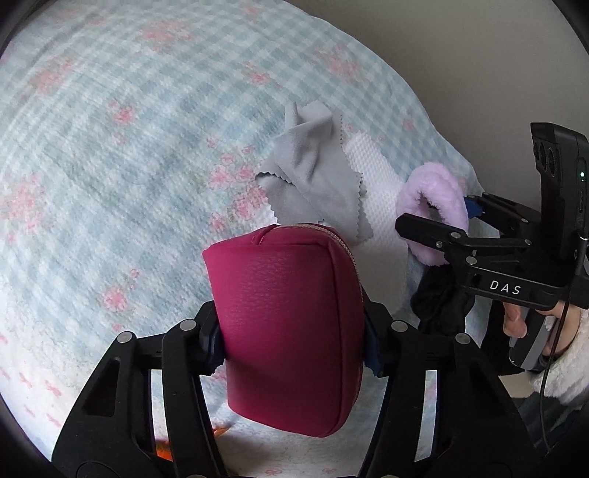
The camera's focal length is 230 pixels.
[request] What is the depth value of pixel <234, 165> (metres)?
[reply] Maybe 0.123 metres.
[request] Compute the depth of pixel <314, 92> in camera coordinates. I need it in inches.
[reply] I'd estimate 6.1 inches.
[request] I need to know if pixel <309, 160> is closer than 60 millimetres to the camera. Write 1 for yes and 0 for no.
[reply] 0
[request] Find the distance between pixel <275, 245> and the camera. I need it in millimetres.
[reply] It's about 72 millimetres away.
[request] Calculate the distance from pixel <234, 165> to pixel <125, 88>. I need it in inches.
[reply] My estimate is 3.9 inches.
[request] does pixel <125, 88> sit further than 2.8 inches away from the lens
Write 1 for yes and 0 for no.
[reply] 1
